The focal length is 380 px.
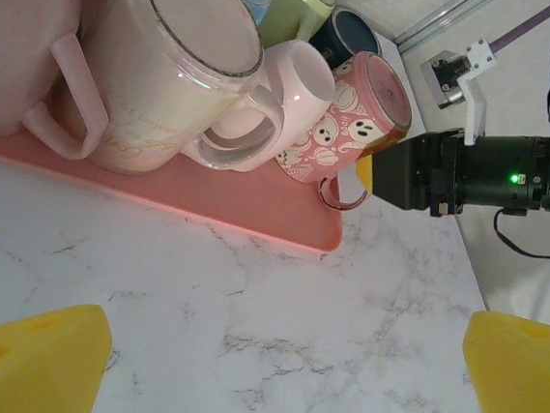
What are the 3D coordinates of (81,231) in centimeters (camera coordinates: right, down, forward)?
(-12.0, 1.6, 23.6)

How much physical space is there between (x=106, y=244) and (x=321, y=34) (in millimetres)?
281

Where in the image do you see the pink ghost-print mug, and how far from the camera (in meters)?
(358, 110), 0.316 meters

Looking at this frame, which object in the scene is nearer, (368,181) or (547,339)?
(547,339)

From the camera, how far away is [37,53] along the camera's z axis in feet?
0.550

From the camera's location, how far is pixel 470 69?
0.282 meters

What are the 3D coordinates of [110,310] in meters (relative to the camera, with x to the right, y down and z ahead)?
(-0.101, 0.064, 0.233)

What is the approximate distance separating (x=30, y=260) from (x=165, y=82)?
0.126 m

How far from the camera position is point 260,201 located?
0.349 meters

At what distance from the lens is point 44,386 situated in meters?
0.073

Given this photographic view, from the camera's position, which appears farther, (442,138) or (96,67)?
(442,138)

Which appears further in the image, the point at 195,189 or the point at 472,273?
the point at 472,273

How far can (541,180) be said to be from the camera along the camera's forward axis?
10.51 inches

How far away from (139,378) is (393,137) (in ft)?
0.878

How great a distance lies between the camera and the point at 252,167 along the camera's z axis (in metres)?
0.338

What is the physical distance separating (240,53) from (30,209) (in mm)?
150

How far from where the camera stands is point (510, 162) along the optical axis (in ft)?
0.905

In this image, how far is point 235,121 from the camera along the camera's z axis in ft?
0.904
